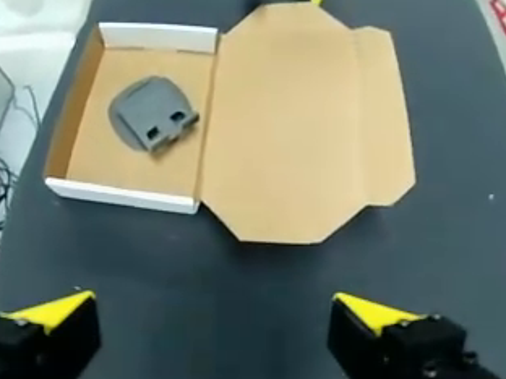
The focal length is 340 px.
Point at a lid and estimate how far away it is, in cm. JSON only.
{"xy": [310, 120], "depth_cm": 29.1}
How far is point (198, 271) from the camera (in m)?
0.31
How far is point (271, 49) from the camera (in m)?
0.33
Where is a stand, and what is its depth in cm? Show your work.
Pixel: (154, 109)
Endpoints: (116, 134), (183, 94)
Size in the image = √((183 - 116)² + (134 - 94)²) = 78 px
Real size ≈ 8.2 cm
Distance = focal length · real size / size in the image = 340 · 8.2 / 78 = 35.7 cm
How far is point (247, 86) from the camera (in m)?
0.32
